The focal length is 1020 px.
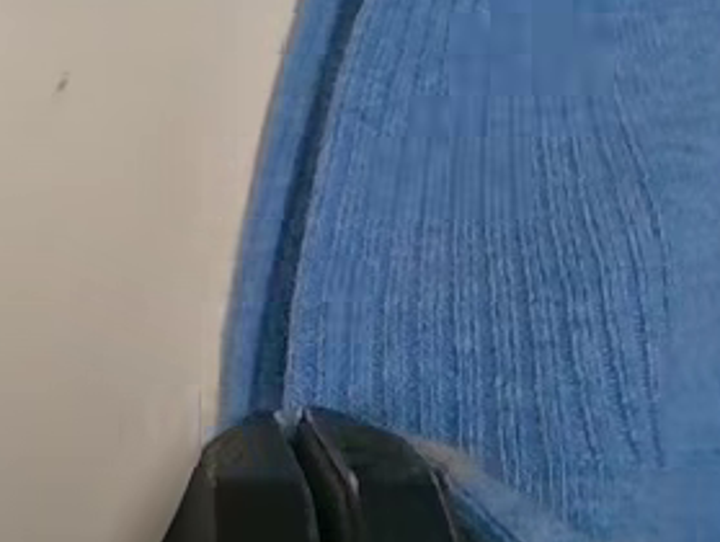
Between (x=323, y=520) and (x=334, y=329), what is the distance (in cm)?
3.4

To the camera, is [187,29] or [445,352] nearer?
[445,352]

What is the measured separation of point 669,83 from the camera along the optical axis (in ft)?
0.45

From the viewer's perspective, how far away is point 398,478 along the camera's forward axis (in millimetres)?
77

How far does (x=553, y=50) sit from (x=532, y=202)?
0.02 m

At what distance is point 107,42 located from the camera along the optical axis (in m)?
0.13

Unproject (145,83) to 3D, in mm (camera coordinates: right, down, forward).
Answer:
(-27, -23, 127)

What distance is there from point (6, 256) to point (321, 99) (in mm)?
42

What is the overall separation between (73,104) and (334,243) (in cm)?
3.8

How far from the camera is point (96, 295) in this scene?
111 mm

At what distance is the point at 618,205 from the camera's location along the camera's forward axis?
12.3cm

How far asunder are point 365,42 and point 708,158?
44mm

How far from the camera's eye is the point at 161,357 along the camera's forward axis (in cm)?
10.9

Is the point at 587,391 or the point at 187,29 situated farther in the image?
the point at 187,29

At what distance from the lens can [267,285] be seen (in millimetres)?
114

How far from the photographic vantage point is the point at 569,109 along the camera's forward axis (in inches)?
5.07

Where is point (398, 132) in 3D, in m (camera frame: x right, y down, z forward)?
(0.004, -0.016, 0.120)

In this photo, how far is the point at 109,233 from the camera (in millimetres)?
115

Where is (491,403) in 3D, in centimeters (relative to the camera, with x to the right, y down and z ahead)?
(1.3, 1.3, 10.6)
